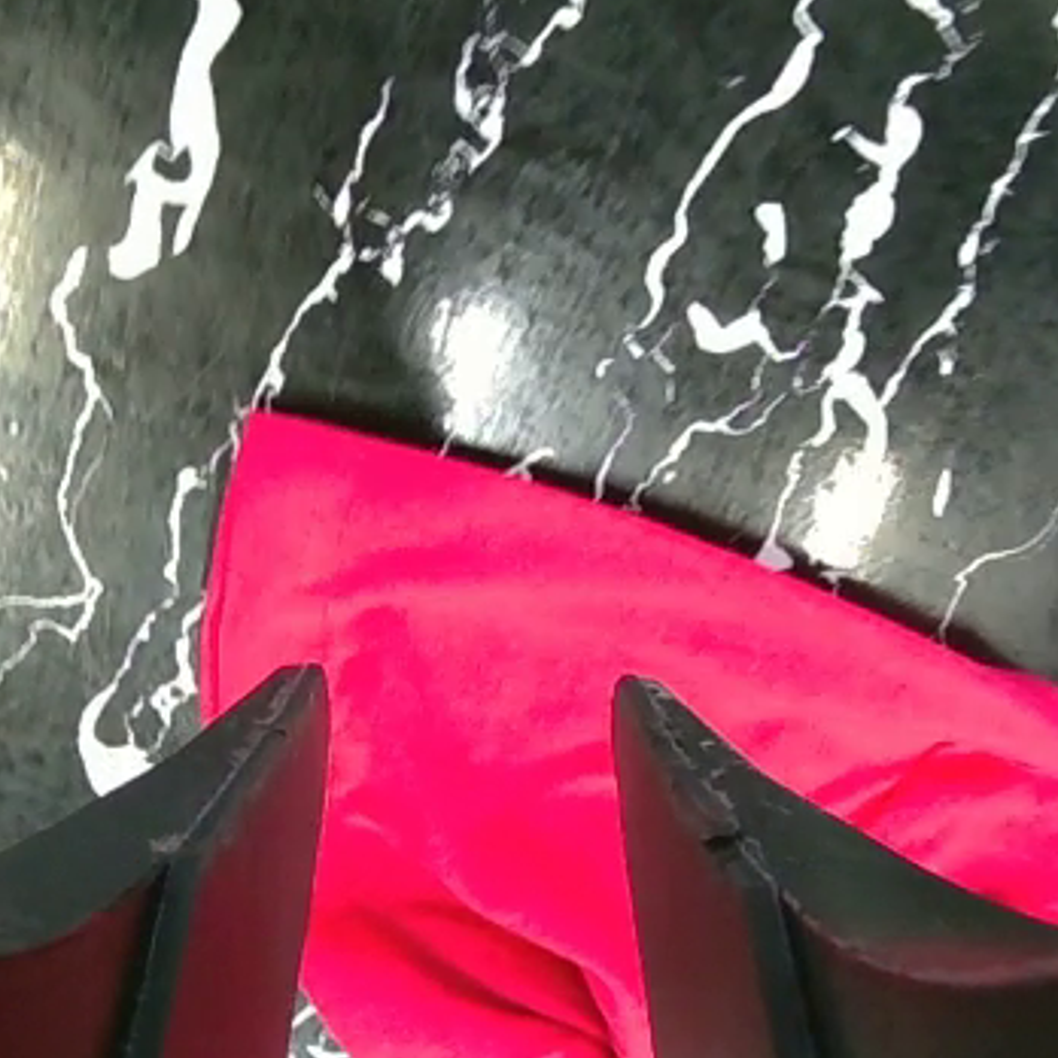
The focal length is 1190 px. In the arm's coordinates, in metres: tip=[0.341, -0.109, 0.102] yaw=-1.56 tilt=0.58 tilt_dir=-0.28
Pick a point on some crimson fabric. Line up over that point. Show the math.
Crimson fabric: pixel (475, 606)
Spot straight below the gripper: (394, 528)
Gap right in the image ~ 0.017 m
Gap up in the image ~ -0.018 m
Image right, in the arm's axes = (cos(yaw), sin(yaw)) = (cos(-1.56), sin(-1.56)) = (0.011, -1.000)
Image up, in the arm's axes = (-sin(yaw), cos(yaw)) = (1.000, 0.011)
Move = gap right * image right + gap up * image up = 0.017 * (0.011, -1.000) + (-0.018) * (1.000, 0.011) = (-0.018, -0.017) m
New position = tip + move = (0.341, -0.109) + (-0.018, -0.017) = (0.323, -0.126) m
Length of the move = sqrt((-0.018)**2 + (-0.017)**2) = 0.025 m
Lined up already (within 0.02 m)? 0.025 >= 0.02, so no
